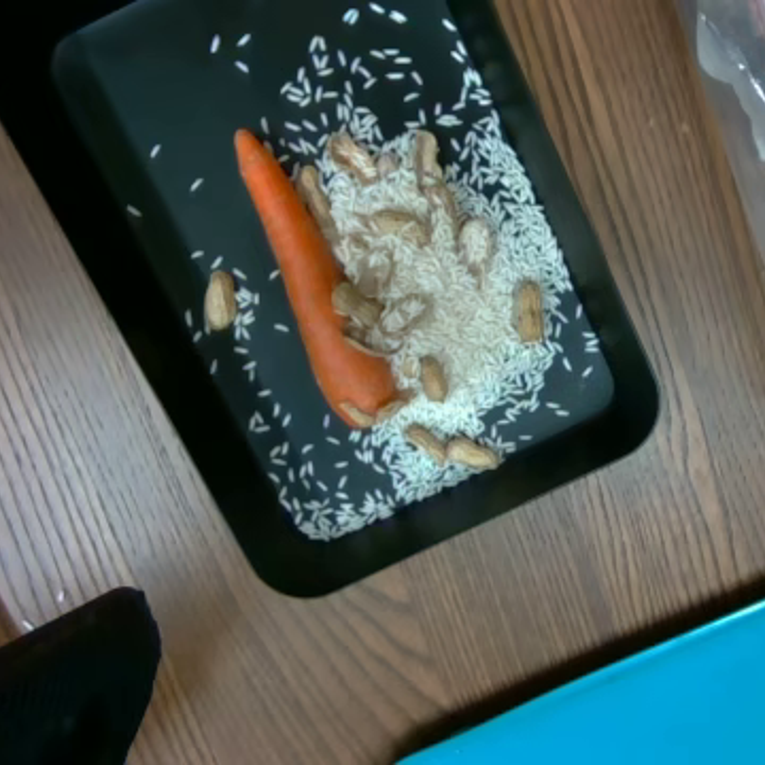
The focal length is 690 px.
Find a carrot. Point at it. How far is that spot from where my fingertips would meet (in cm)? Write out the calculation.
Where the fingertips would meet: pixel (481, 629), depth ≈ 9.5 cm
Carrot: pixel (353, 379), depth ≈ 30.3 cm
Forward = object depth − fingertip depth = 30.3 − 9.5 = 20.8 cm
Right of the fingertips ≈ -5.8 cm
Down from the fingertips ≈ -3.6 cm
Distance = √(forward² + right² + down²) = √(20.8² + (-5.8)² + (-3.6)²) = 21.9 cm
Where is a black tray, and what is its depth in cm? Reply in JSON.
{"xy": [20, 49], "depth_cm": 28.9}
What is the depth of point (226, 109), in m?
0.30
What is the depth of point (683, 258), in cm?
32.0
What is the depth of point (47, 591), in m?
0.33
